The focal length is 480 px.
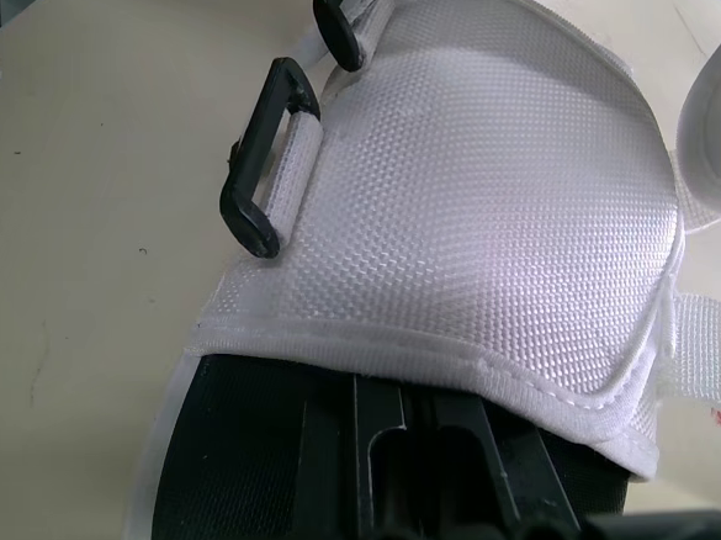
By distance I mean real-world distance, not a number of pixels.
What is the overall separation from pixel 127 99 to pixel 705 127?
143 mm

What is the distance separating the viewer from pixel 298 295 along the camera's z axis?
7.4cm

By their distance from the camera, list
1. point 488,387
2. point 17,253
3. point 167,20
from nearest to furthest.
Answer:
point 488,387 → point 17,253 → point 167,20

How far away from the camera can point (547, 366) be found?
71 mm

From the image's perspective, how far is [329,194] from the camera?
3.22 inches

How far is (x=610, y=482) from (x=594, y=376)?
0.78 inches

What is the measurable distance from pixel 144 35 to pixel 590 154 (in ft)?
0.404

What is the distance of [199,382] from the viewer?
2.99 inches

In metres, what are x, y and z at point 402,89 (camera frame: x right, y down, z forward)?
(0.008, -0.035, 0.092)

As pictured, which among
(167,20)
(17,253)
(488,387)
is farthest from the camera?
(167,20)

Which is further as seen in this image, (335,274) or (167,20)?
(167,20)

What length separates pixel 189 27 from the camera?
14.5 centimetres

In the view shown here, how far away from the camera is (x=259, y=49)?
0.498 feet

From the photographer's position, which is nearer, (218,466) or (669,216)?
(218,466)

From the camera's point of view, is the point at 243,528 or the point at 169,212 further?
the point at 169,212

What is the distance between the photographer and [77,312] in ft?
0.298

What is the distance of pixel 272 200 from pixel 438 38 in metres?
0.052

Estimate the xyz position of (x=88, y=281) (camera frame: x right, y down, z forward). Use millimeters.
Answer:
(-54, 2, 95)

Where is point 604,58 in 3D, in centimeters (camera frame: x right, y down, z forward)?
(5.4, -4.7, 10.6)

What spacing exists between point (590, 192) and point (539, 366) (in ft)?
0.133

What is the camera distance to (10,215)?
9.6 centimetres

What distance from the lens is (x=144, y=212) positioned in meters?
0.107

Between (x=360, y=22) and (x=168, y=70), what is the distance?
6.4 centimetres
